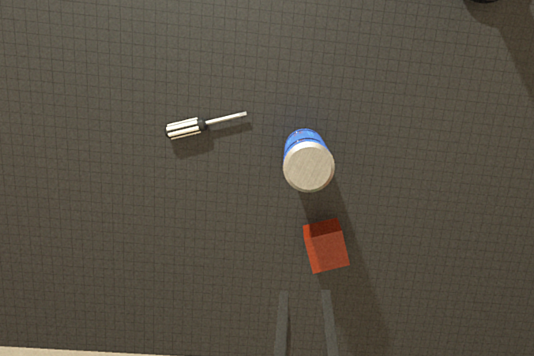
Are the jaws nearer the can or the screwdriver?
[A] the can [B] the screwdriver
A
Are the jaws nearer pixel <232, 21> or the block?
[A] the block [B] pixel <232, 21>
A
From the camera, how far is pixel <280, 252>?
[A] 54.8 cm [B] 202.4 cm [C] 28.5 cm [D] 105.4 cm
A
